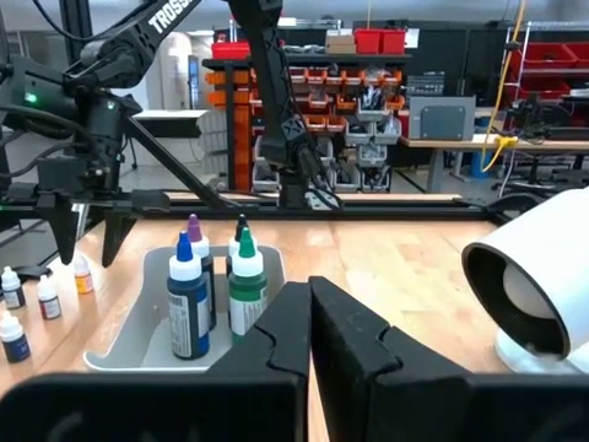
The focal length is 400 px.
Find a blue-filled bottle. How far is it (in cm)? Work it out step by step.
Location: (189, 313)
Endpoints: (184, 231), (192, 358)
Apparent size = √((192 − 184)² + (358 − 231)²) = 127 px
Real size ≈ 11.7 cm
Depth = focal length × real size ÷ apparent size = 400 × 11.7 ÷ 127 = 36.9 cm
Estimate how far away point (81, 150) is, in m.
0.46
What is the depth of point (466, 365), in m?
0.36
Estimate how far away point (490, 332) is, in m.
0.41
